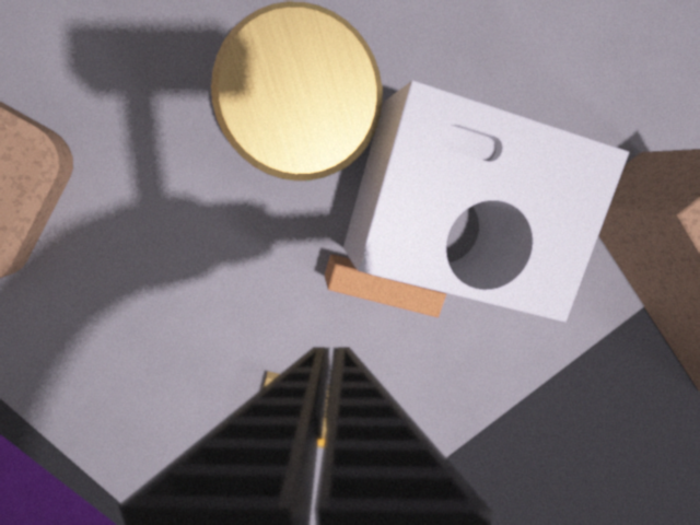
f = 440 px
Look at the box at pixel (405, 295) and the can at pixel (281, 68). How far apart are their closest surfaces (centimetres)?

4.6

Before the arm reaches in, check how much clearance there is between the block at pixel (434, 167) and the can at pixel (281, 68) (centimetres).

0.4

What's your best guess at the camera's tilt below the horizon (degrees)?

76

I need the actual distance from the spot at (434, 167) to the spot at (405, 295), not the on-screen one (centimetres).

7.7

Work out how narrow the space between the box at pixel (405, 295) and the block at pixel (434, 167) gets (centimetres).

0.5

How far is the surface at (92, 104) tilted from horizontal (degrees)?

0

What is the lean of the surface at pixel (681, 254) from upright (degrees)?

0

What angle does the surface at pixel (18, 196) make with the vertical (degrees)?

90

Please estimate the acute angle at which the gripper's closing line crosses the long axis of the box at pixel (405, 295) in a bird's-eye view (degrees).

17

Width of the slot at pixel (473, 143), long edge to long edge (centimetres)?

1.2

